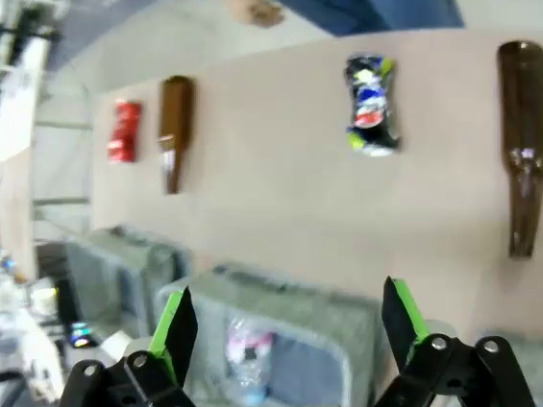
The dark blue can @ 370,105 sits 334 millimeters from the camera.
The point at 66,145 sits 2448 millimeters from the camera.
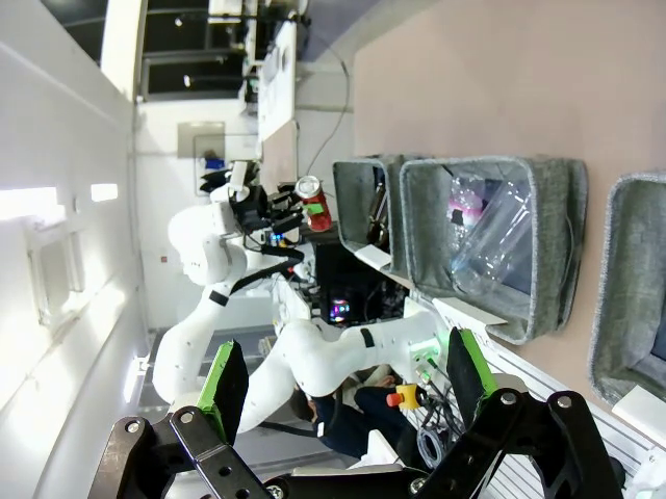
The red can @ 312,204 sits 758 millimeters from the camera.
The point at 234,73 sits 5168 millimeters from the camera.
